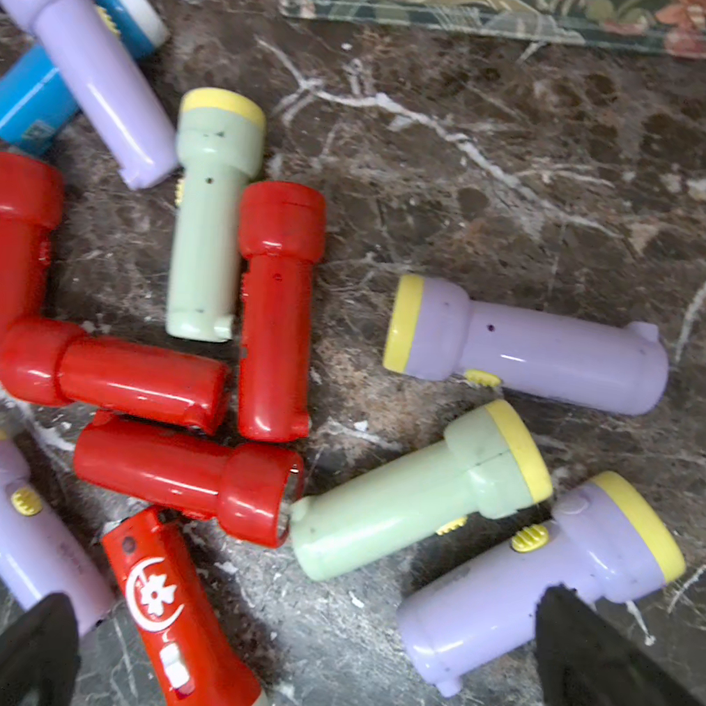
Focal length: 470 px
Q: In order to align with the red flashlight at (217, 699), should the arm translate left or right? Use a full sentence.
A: To bring the tool in line with the red flashlight at (217, 699), nudge it left.
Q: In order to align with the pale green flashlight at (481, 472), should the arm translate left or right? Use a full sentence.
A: To bring the tool in line with the pale green flashlight at (481, 472), nudge it right.
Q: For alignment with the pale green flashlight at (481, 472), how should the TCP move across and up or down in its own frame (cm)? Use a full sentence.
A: The in-plane displacement from the gripper axis to the pale green flashlight at (481, 472) amounts to 7.6 centimeters right and 4.8 centimeters down.
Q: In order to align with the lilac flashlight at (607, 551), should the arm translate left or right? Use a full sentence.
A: To bring the tool in line with the lilac flashlight at (607, 551), nudge it right.
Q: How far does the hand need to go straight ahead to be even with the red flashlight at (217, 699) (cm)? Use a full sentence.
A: Ignoring sideways offset, the red flashlight at (217, 699) is ahead of the fingertips along the gripper's pointing direction by 6.6 centimeters.
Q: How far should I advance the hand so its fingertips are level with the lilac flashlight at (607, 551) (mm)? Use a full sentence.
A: Projected onto the approach axis, the distance from the fingertips to the lilac flashlight at (607, 551) comes to 77 millimeters.
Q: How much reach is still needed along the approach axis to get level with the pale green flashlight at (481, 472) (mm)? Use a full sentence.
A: Projected onto the approach axis, the distance from the fingertips to the pale green flashlight at (481, 472) comes to 98 millimeters.
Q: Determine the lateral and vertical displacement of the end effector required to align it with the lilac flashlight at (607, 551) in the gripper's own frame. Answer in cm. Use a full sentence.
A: The alignment correction needed for the lilac flashlight at (607, 551) in the end effector's frame is 12.4 centimeters right and 6.8 centimeters down.
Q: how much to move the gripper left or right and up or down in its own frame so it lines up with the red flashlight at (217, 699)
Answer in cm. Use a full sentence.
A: The sideways and vertical offset from the gripper's axis to the red flashlight at (217, 699) is 4.3 centimeters left and 14.9 centimeters down.
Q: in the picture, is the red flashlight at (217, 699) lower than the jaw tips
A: Yes.
